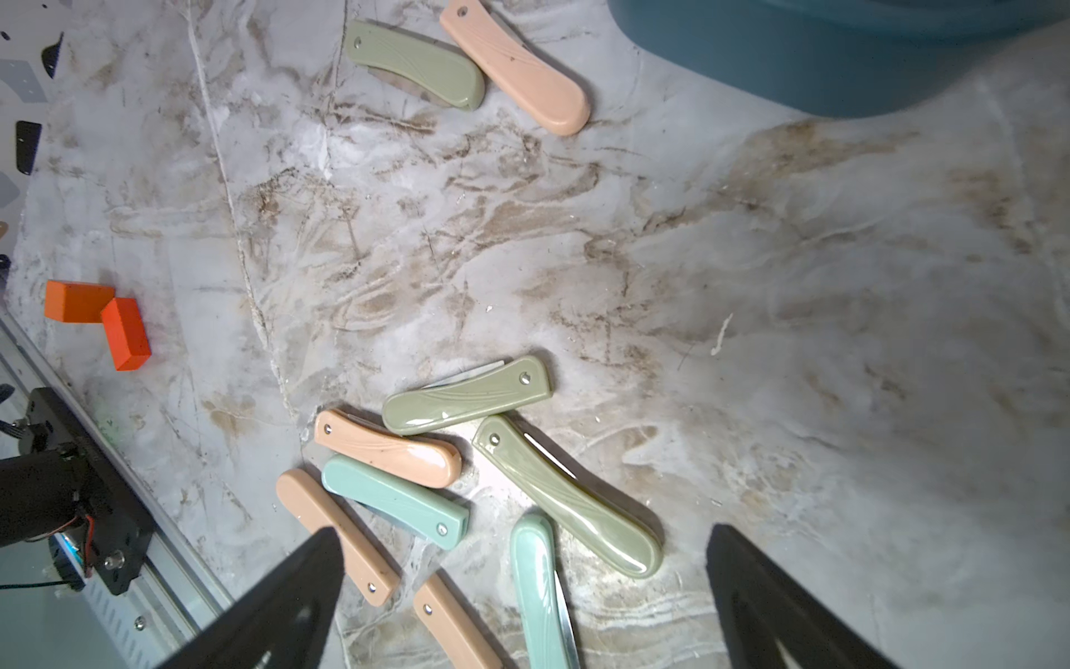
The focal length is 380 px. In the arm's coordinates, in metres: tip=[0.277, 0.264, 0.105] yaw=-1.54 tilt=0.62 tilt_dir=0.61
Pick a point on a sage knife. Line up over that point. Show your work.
Sage knife: pixel (567, 498)
Where the gripper would land: (597, 456)
Offset right in the picture ≈ -0.012 m
Offset up in the picture ≈ -0.017 m
Picture right, in the arm's axes = (cos(yaw), sin(yaw)) = (cos(-1.54), sin(-1.54)) = (0.031, -1.000)
Picture up, in the arm's axes = (-sin(yaw), cos(yaw)) = (1.000, 0.031)
Move = offset right * picture right + offset up * picture up = -0.012 * (0.031, -1.000) + (-0.017) * (1.000, 0.031) = (-0.017, 0.011) m
Goal = tip + move = (0.277, 0.264) + (-0.017, 0.011) = (0.260, 0.275) m
Distance to move = sqrt((-0.017)^2 + 0.011^2) = 0.02025 m
Lined up already (within 0.02 m)? 0.02025 >= 0.02, so no
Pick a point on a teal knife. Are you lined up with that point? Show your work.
Teal knife: pixel (535, 579)
Where the gripper would land: (597, 456)
Offset right in the picture ≈ -0.028 m
Offset up in the picture ≈ -0.055 m
Picture right, in the arm's axes = (cos(yaw), sin(yaw)) = (cos(-1.54), sin(-1.54)) = (0.031, -1.000)
Picture up, in the arm's axes = (-sin(yaw), cos(yaw)) = (1.000, 0.031)
Move = offset right * picture right + offset up * picture up = -0.028 * (0.031, -1.000) + (-0.055) * (1.000, 0.031) = (-0.056, 0.026) m
Goal = tip + move = (0.277, 0.264) + (-0.056, 0.026) = (0.221, 0.290) m
Distance to move = sqrt((-0.056)^2 + 0.026^2) = 0.062 m
Lined up (within 0.02 m)? 0.062 >= 0.02, so no
